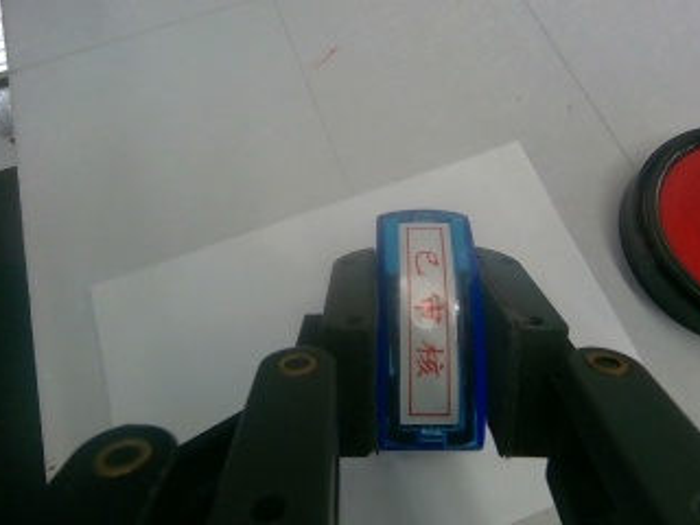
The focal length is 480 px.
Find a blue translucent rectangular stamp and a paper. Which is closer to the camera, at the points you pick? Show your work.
Blue translucent rectangular stamp: pixel (429, 311), depth ≈ 7.7 cm
Paper: pixel (197, 313), depth ≈ 14.6 cm
Compare the depths: 7.7 < 14.6
Closer: blue translucent rectangular stamp
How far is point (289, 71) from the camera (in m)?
0.178
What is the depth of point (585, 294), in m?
0.144
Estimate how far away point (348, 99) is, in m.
0.172
